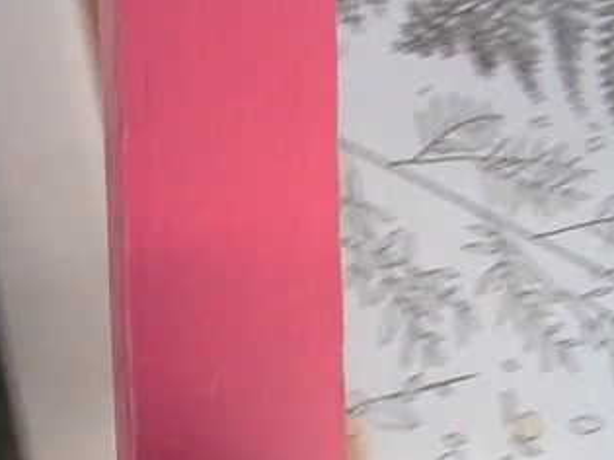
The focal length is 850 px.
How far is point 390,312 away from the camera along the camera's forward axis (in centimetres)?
18.1

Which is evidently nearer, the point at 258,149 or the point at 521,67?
the point at 258,149

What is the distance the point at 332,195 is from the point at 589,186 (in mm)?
143

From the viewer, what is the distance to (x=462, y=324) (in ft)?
0.616

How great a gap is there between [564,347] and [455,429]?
3.6 centimetres

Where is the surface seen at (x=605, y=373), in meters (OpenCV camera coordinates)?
(0.069, 0.034, 0.203)

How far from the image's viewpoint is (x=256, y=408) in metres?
0.081

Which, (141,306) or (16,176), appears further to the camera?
(16,176)

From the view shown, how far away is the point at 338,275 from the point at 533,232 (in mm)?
127

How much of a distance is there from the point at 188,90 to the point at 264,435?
0.112 ft

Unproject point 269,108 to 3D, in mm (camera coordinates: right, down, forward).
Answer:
(-4, -12, 84)

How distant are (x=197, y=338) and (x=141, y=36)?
29mm

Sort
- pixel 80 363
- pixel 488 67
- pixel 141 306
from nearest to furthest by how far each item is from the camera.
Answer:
pixel 141 306, pixel 80 363, pixel 488 67

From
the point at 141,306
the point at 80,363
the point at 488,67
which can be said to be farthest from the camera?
the point at 488,67

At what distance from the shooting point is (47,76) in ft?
0.505

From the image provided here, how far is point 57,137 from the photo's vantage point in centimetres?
15.2

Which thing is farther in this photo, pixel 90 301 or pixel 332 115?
pixel 90 301

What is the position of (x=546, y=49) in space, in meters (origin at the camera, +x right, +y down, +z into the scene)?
(0.057, -0.043, 0.216)

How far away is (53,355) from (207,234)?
0.243ft

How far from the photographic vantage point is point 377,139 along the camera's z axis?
7.42 inches

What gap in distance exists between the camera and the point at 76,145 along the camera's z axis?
15.3 centimetres

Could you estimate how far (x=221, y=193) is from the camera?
82 millimetres

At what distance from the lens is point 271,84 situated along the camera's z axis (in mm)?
84
